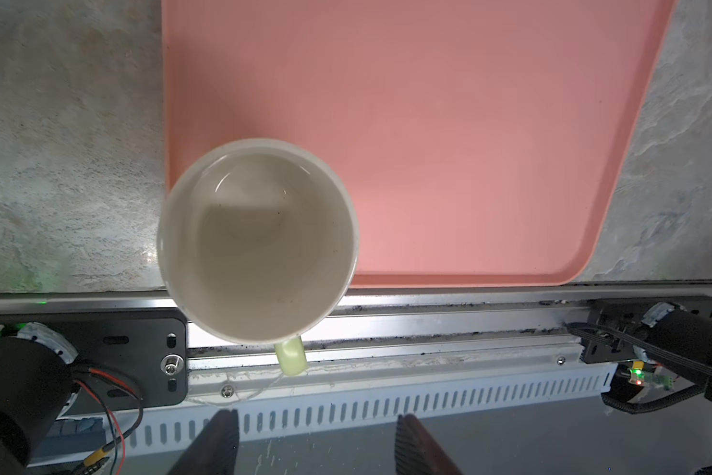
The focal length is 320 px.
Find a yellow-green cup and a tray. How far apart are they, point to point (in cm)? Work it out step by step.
Yellow-green cup: pixel (257, 235), depth: about 22.7 cm
Tray: pixel (452, 61), depth: about 24.0 cm
Gap across the image: about 18.7 cm
Depth gap = 24.0 - 22.7 = 1.3 cm
Total distance = sqrt(gap across the image^2 + depth gap^2) = sqrt(18.7^2 + 1.3^2) = 18.7 cm
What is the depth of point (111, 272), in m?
0.222
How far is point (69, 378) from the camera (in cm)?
20.2
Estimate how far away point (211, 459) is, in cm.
7.4
